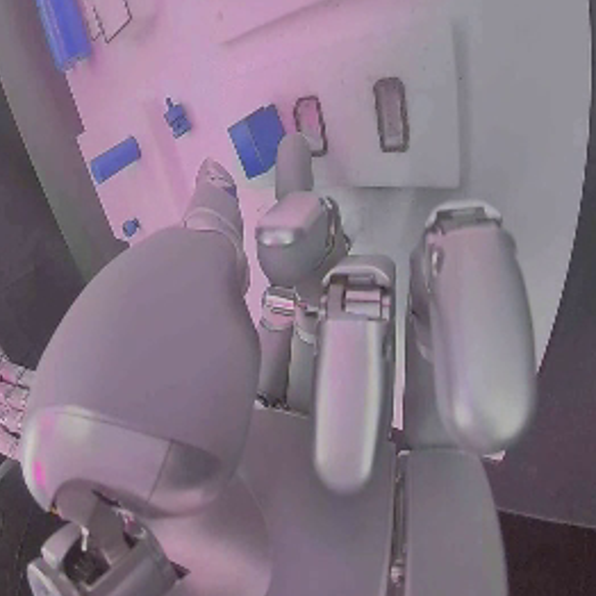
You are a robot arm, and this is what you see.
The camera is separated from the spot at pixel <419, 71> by 3.8 inches.
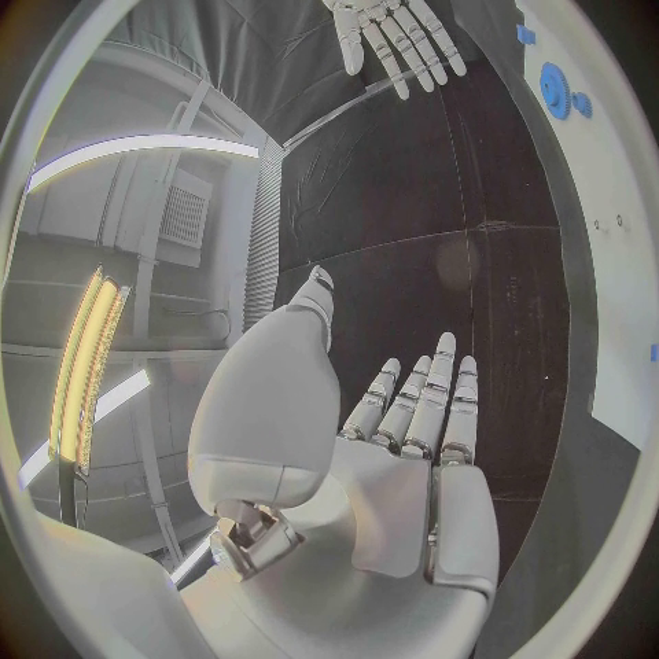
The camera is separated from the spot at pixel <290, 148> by 43.5 inches.
